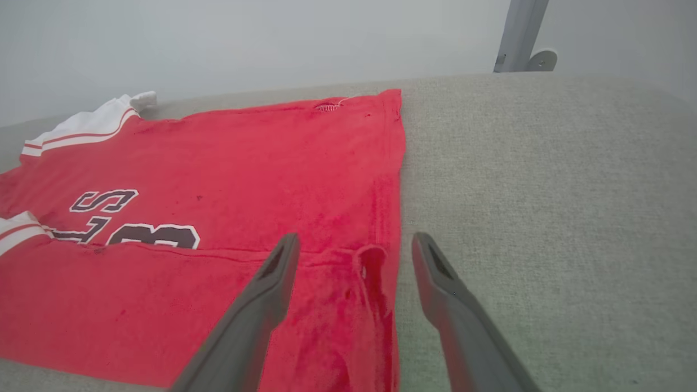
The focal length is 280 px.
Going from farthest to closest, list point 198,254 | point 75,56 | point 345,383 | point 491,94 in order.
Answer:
1. point 75,56
2. point 491,94
3. point 198,254
4. point 345,383

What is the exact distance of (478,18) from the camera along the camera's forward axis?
0.409 m

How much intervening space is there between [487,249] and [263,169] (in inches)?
7.45

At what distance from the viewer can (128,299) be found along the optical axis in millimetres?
189

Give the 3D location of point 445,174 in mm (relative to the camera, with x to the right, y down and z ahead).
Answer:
(82, -18, 232)

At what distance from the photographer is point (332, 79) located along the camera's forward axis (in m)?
0.502

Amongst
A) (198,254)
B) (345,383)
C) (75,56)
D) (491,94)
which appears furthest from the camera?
(75,56)

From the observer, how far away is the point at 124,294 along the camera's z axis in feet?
0.629

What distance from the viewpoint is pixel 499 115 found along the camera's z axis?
0.263 m

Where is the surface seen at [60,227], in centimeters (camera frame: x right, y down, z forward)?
(-26.8, 2.9, 24.7)

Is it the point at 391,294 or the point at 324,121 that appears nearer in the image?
the point at 391,294

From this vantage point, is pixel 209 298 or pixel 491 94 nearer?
pixel 209 298

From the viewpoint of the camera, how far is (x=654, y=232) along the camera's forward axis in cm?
16.8

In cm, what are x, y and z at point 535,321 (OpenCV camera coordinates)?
(10.6, 7.1, 15.4)

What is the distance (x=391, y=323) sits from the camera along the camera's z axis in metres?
0.154

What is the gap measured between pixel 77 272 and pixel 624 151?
1.433 ft

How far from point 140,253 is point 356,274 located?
0.552ft

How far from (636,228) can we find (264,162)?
0.920 feet

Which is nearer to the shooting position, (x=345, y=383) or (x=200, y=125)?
(x=345, y=383)

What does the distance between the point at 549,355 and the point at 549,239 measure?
0.072 meters

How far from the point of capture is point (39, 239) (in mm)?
231

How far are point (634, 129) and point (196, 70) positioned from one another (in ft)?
2.010

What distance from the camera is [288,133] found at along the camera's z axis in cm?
26.9
